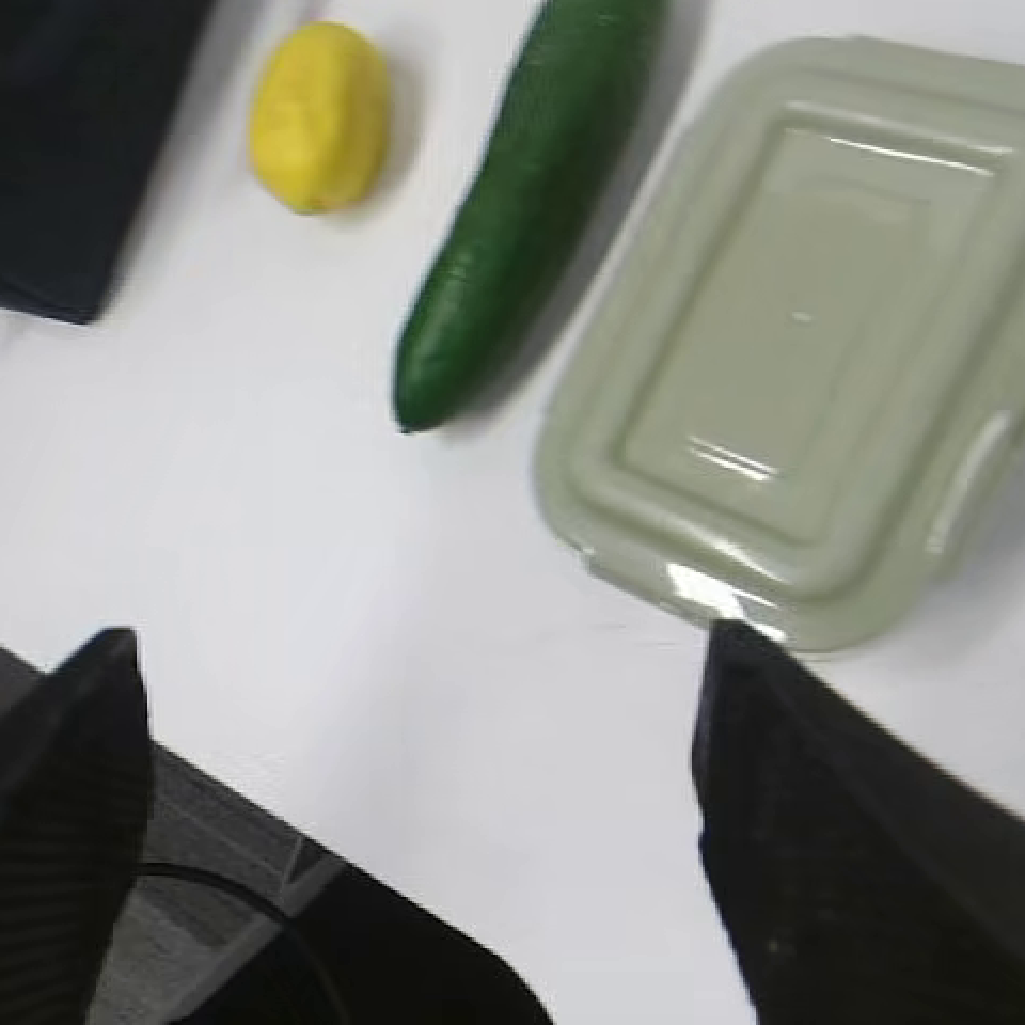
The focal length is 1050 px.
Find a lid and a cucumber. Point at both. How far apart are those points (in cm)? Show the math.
Lid: at (855, 282), depth ≈ 24.2 cm
Cucumber: at (579, 80), depth ≈ 30.8 cm
Offset in the image plane ≈ 8.9 cm
Depth offset = 30.8 - 24.2 = 6.6 cm
Total distance = sqrt(offset in the image plane^2 + depth offset^2) = sqrt(8.9^2 + 6.6^2) = 11.1 cm
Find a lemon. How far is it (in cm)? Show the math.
Pixel: (323, 105)
Edges: (253, 117), (389, 117)
Size in the image = 389 - 253 = 136 px
Physical size ≈ 4.8 cm
Distance from the camera = focal length * physical size / size in the image = 1050 * 4.8 / 136 = 37.1 cm
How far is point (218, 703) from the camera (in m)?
0.379
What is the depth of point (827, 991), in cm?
8.8
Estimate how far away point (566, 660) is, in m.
0.318
